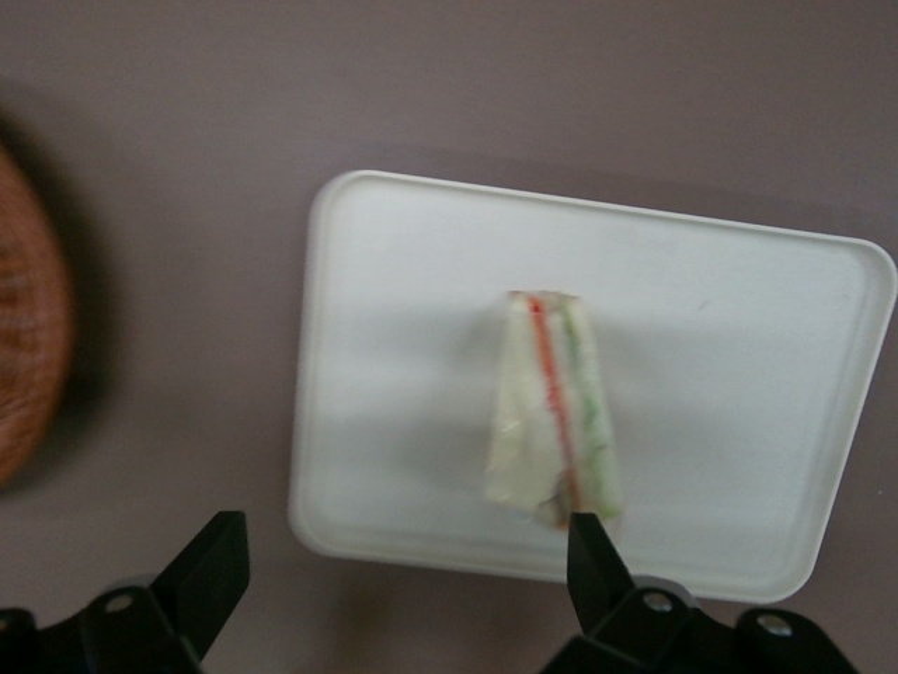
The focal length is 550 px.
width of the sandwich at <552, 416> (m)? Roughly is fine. Roughly 0.08 m.
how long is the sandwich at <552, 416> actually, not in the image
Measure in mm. 167 mm, roughly.
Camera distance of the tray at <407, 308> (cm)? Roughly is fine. 36 cm from the camera.
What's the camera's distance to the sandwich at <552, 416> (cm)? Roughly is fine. Around 37 cm.
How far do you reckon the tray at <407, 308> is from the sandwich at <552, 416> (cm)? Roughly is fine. I'd say 12 cm.
